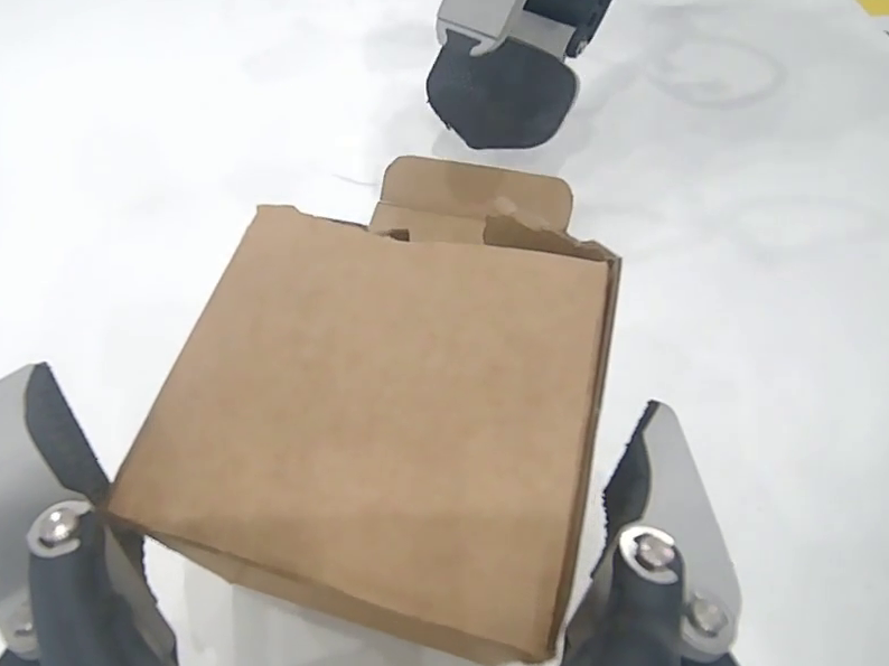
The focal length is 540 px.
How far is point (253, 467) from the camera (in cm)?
9.4
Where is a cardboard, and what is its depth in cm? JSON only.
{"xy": [365, 438], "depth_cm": 9.5}
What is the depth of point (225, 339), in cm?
10.9
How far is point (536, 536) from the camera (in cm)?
8.7
